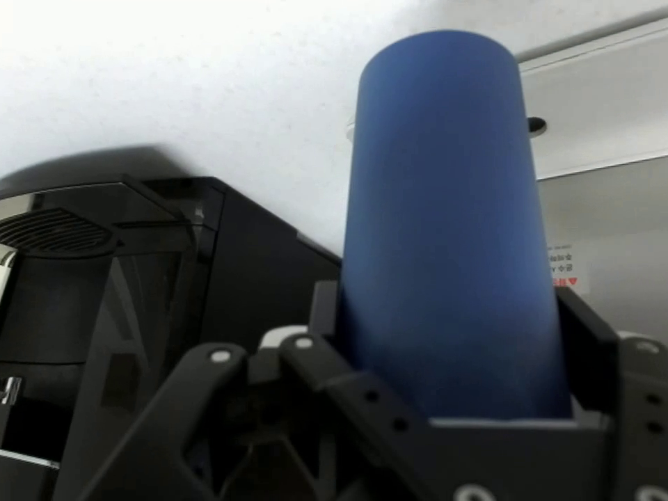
(1) Taking depth into account, what's the distance between the spot at pixel (x=640, y=217) and the spot at pixel (x=615, y=468)?
Solution: Roughly 23.8 cm
(2) The spot at pixel (x=220, y=52): more than 10 cm from the lens or not?
Solution: Yes
(3) Quick one: depth of the cup near (x=444, y=209)?
Solution: Roughly 13.4 cm
(4) Judge whether the spot at pixel (x=486, y=71) lies more than 10 cm away from the camera.
Solution: Yes
(5) Estimate the camera's range to the spot at pixel (x=49, y=75).
Solution: Roughly 28.9 cm
(6) How far back from the lens is the spot at pixel (x=30, y=104)?
Solution: Roughly 31.8 cm
(7) The spot at pixel (x=615, y=468) or the spot at pixel (x=42, y=65): which one is nearer the camera?
Solution: The spot at pixel (x=615, y=468)
(8) What depth does the camera see the spot at pixel (x=640, y=217) at?
Solution: Roughly 27.2 cm
